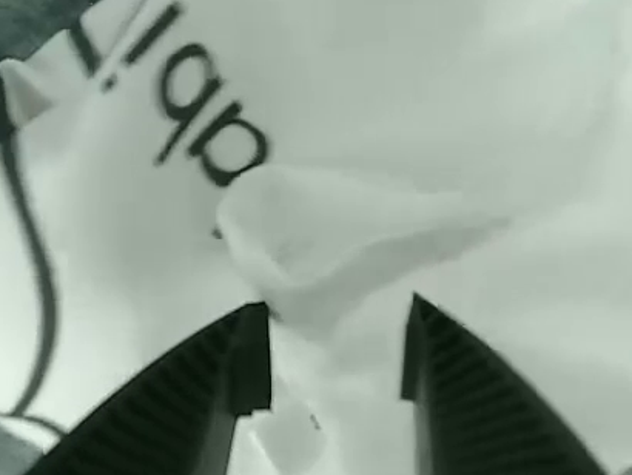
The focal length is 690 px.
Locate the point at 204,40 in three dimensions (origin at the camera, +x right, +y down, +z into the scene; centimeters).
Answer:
(-2.3, -4.0, 14.0)

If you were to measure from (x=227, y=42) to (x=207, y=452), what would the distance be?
0.266ft

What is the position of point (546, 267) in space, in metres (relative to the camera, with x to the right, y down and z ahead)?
(0.052, 0.007, 0.159)

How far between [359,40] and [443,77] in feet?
0.063

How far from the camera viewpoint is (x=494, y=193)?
0.500 ft

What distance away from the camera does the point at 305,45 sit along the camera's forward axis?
14.2cm

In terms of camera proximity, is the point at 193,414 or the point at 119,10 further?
the point at 119,10

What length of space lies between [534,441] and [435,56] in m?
0.081

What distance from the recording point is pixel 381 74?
144 millimetres

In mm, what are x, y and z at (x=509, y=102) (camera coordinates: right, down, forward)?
(41, -28, 146)

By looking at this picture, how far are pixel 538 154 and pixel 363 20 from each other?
1.87 inches

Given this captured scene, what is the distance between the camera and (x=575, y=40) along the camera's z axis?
141 mm

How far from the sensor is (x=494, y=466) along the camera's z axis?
0.090 metres

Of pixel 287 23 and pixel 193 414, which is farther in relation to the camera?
pixel 287 23

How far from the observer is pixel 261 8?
0.454ft

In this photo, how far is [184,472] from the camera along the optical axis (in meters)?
0.092

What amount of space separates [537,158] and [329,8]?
0.055 metres

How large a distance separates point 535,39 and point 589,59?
0.039ft

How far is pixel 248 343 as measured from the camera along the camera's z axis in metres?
0.122

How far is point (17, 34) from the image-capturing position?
0.470ft

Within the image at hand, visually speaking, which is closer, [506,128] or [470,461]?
[470,461]
